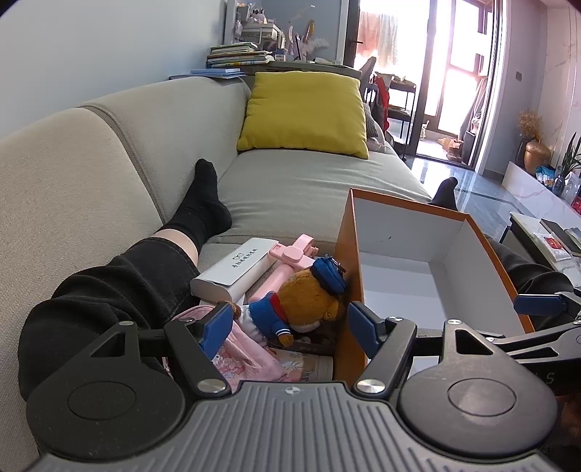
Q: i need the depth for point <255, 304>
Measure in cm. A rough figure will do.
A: around 27 cm
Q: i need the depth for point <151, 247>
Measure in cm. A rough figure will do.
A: around 29 cm
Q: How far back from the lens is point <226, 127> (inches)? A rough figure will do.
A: around 29 in
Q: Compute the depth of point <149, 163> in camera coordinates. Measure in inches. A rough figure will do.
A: around 16 in
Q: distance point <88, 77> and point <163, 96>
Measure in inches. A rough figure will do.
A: around 9 in
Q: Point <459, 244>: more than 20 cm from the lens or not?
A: yes
